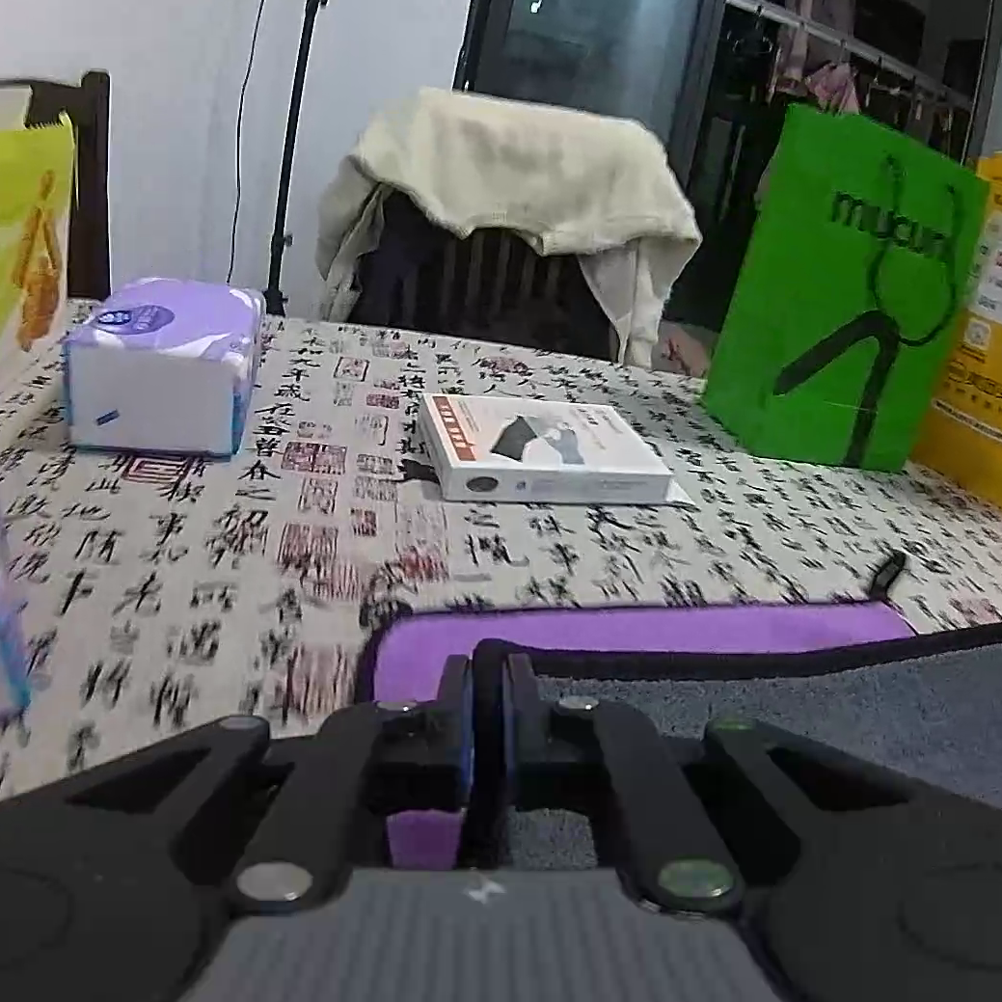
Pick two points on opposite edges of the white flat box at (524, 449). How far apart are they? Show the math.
Real span: about 13.7 cm
Edges: (425, 446), (657, 454)
Span in pixels = sqrt((657 - 425)^2 + (454 - 446)^2) = 232 px
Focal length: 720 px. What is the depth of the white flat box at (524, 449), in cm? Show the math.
Depth = focal length * real span / span in pixels = 720 * 13.7 / 232 = 42.5 cm
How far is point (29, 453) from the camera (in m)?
0.333
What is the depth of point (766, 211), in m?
0.501
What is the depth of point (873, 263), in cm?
45.8
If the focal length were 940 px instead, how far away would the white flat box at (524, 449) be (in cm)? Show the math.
Depth = focal length * real span / span in pixels = 940 * 13.7 / 232 = 55.5 cm
